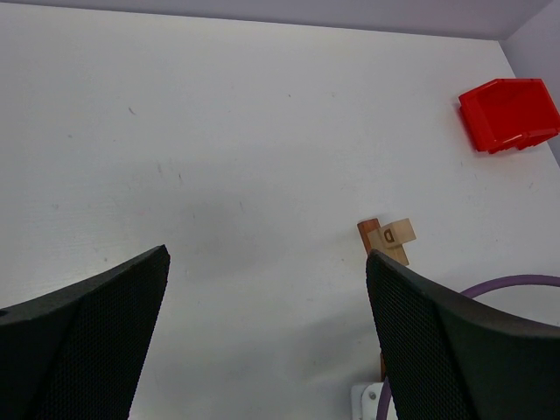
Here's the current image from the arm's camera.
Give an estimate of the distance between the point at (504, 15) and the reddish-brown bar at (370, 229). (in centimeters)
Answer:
62.6
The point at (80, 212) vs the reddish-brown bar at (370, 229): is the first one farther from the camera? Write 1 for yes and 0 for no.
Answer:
0
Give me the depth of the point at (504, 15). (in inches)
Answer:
29.1
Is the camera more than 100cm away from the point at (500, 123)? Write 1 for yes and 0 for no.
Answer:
0
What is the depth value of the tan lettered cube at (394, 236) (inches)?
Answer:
17.6
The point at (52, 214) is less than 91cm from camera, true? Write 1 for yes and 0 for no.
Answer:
1
